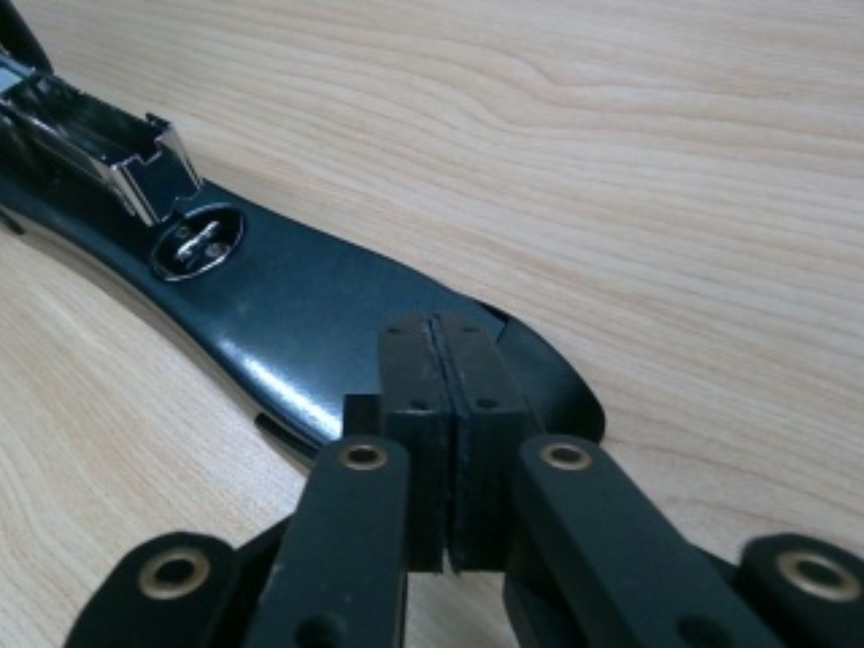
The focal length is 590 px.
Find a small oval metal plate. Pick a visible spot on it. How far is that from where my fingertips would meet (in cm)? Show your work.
Where the fingertips would meet: pixel (423, 357), depth ≈ 11.2 cm
Small oval metal plate: pixel (201, 238), depth ≈ 15.6 cm
Forward = object depth - fingertip depth = 15.6 - 11.2 = 4.4 cm
Right of the fingertips ≈ -5.6 cm
Down from the fingertips ≈ -2.9 cm
Straight-line distance = sqrt(forward^2 + right^2 + down^2) = sqrt(4.4^2 + (-5.6)^2 + (-2.9)^2) = 7.7 cm
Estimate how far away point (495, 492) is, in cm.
6.8
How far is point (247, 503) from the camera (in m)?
0.126
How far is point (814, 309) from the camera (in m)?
0.127
